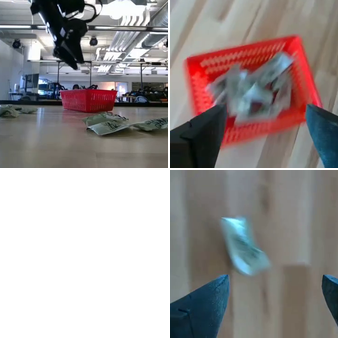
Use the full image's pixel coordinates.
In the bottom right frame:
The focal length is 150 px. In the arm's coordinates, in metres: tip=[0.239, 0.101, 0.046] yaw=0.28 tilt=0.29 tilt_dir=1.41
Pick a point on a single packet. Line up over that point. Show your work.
Single packet: pixel (243, 252)
Where the gripper would land: (266, 266)
Gap right in the picture ≈ -0.025 m
Gap up in the picture ≈ 0.015 m
Picture right, in the arm's axes = (cos(yaw), sin(yaw)) = (cos(0.28), sin(0.28)) = (0.961, 0.276)
Picture up, in the arm's axes = (-sin(yaw), cos(yaw)) = (-0.276, 0.961)
Move = gap right × picture right + gap up × picture up = -0.025 × (0.961, 0.276) + 0.015 × (-0.276, 0.961) = (-0.028, 0.008) m
Goal = tip + move = (0.239, 0.101) + (-0.028, 0.008) = (0.211, 0.109) m
Distance to move = √((-0.028)² + 0.008²) = 0.029 m
Lined up before the move (within 0.02 m)? 0.029 ≥ 0.02, so no
